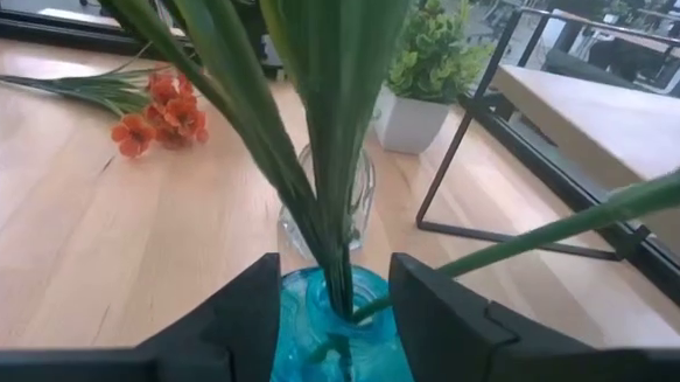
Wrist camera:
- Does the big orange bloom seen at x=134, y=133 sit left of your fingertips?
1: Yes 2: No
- 1
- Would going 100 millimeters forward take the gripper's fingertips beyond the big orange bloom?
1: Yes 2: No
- 2
